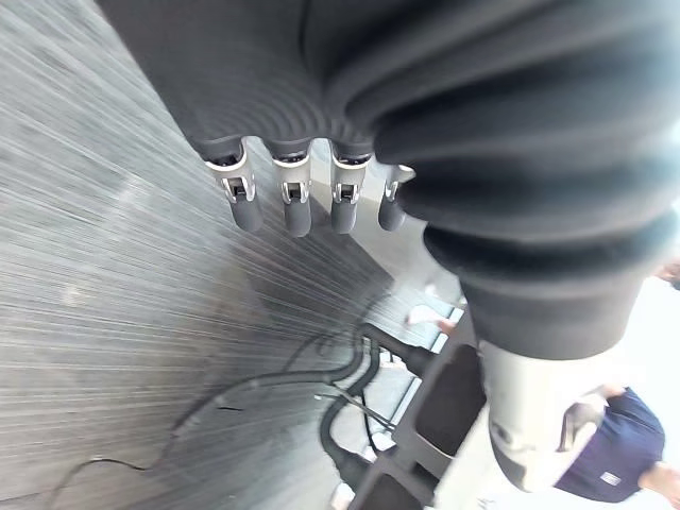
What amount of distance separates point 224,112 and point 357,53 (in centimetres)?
4.3

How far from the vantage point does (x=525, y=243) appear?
6.4 cm

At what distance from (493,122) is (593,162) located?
0.017 metres

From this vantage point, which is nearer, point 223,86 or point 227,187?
point 223,86

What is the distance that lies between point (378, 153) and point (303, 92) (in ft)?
0.069

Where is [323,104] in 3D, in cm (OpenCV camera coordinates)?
(-0.6, -3.6, 7.2)

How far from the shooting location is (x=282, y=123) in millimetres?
83

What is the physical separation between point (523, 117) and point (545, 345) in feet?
0.202

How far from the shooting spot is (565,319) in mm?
76

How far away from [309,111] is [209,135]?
1.39 inches

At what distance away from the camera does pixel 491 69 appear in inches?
1.85

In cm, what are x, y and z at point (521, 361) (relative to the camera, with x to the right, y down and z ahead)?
(6.0, 3.4, 11.3)

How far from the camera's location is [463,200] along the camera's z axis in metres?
0.064

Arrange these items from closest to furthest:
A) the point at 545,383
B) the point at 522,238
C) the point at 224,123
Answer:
the point at 522,238 → the point at 224,123 → the point at 545,383

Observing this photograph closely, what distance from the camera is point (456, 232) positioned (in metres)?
0.073

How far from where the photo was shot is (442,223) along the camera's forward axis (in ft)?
0.237

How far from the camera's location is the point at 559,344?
8.2cm

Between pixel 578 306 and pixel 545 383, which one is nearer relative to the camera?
pixel 578 306

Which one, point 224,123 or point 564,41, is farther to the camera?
point 224,123

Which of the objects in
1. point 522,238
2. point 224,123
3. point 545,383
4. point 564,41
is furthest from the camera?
point 545,383

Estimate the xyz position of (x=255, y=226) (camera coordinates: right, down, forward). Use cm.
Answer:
(-5.3, -2.1, 17.9)

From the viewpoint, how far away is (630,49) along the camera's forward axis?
0.042 m
